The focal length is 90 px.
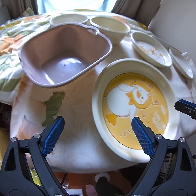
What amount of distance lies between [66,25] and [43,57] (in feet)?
0.289

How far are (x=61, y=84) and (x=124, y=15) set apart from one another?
1382 millimetres

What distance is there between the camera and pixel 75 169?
0.359 feet

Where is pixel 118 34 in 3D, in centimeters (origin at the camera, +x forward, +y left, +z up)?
(17.7, -4.9, 14.8)

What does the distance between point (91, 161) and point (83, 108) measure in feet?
0.291

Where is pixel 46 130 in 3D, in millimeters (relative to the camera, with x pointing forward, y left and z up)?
(78, 50, -32)

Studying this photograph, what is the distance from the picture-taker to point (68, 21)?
207mm

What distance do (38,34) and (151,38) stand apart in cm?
37.5

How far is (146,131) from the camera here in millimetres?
78

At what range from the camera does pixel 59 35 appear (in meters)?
0.159

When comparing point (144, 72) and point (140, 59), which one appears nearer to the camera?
point (144, 72)

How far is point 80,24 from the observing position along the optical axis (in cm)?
15.3

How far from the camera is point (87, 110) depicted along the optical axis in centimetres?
15.0

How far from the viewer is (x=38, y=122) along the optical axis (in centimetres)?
12.6

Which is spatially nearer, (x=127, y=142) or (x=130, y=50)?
(x=127, y=142)

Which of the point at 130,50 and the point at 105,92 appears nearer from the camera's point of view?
the point at 105,92

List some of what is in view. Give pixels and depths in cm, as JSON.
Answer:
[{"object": "mauve plastic basin", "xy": [65, 54], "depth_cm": 18.7}]

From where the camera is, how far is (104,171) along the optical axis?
0.115 m
